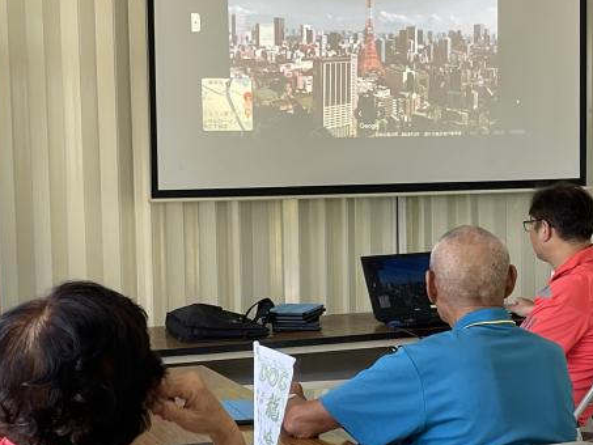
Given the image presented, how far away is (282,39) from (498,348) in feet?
12.3

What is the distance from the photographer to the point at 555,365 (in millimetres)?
2719

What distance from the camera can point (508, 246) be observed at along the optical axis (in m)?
6.85

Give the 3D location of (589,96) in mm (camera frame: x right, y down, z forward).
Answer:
(1753, -753, 6994)

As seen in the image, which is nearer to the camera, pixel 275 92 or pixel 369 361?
pixel 369 361

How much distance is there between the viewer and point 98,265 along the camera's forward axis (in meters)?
5.93

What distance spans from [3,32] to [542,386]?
385 cm

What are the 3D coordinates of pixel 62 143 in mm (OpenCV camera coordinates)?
(-1194, -404, 5804)

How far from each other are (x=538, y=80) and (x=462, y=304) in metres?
4.15

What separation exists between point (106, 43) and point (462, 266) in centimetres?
346

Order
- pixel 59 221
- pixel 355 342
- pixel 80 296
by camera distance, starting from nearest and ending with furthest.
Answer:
pixel 80 296 → pixel 355 342 → pixel 59 221

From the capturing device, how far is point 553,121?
6.78 m

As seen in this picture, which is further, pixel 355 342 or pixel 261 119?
pixel 261 119

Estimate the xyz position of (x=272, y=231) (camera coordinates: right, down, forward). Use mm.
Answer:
(-130, 47, 6300)

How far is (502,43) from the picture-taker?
21.8ft

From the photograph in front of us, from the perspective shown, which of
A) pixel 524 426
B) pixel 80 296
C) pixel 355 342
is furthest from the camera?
pixel 355 342

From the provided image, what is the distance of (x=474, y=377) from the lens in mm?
2593

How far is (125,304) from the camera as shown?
1.55 metres

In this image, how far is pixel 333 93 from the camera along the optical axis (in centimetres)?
628

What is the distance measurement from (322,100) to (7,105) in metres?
1.69

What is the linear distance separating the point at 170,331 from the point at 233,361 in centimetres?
30

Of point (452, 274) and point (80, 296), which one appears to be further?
point (452, 274)

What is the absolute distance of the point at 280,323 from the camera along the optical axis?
4827 millimetres
